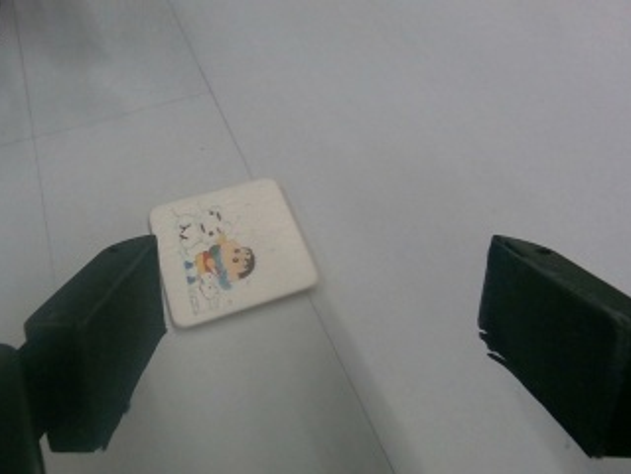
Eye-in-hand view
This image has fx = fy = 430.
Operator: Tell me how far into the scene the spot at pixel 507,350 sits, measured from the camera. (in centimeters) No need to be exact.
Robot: 9cm
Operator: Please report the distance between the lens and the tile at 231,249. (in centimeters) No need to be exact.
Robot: 17cm
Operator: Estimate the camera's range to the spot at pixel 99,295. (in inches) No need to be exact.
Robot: 3in
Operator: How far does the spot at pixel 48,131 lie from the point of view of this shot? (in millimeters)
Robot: 201mm
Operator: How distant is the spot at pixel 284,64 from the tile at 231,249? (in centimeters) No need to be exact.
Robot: 13cm
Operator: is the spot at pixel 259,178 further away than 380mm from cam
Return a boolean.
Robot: false
